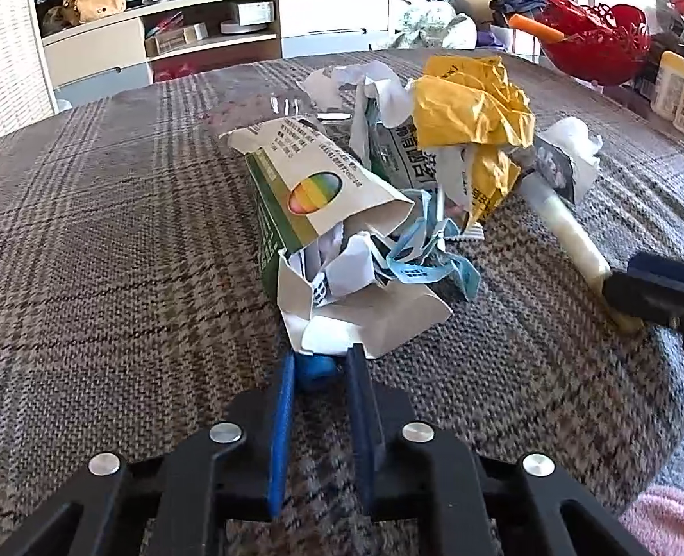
<question>How far is point [171, 241] from me, looking through this camera, in cm? Tell me briefly.</question>
<answer>The depth is 17.7 centimeters.</answer>
<question>What depth does the camera see point [182, 475] at, in cm? Tell me briefly.</question>
<answer>Point [182, 475] sits about 6.3 centimeters away.</answer>
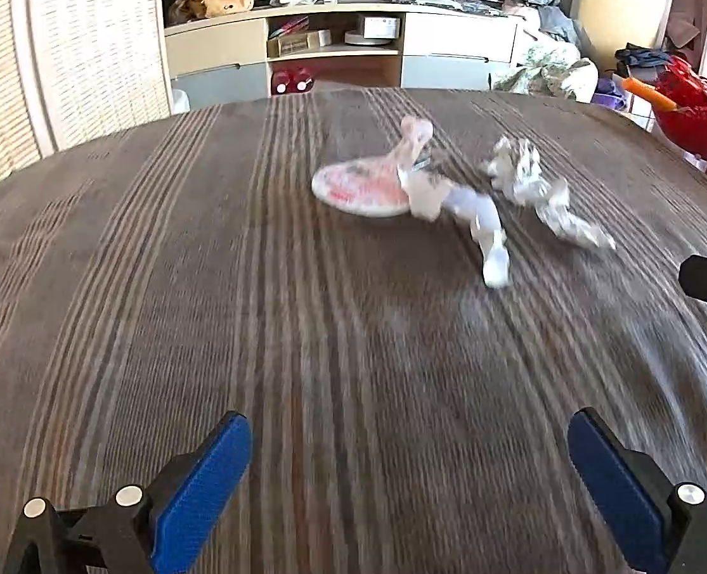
<question>How far is point [437, 346] from me, looking through this camera, in cm? Tell me briefly.</question>
<answer>The depth is 17.3 centimeters.</answer>
<question>What depth does the camera see point [583, 18] at, in cm? Tell me briefly.</question>
<answer>Point [583, 18] sits about 130.0 centimeters away.</answer>
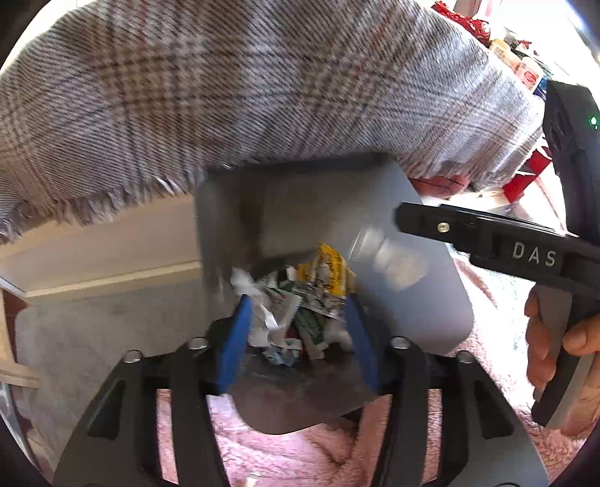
<question>How far is point [150, 296] from me, looking through this camera, in cm? Tell me briefly.</question>
<answer>The depth is 30.2 centimeters.</answer>
<question>What depth does the camera see point [164, 151] at, in cm? Tell me briefly.</question>
<answer>Point [164, 151] sits about 12.3 centimeters away.</answer>
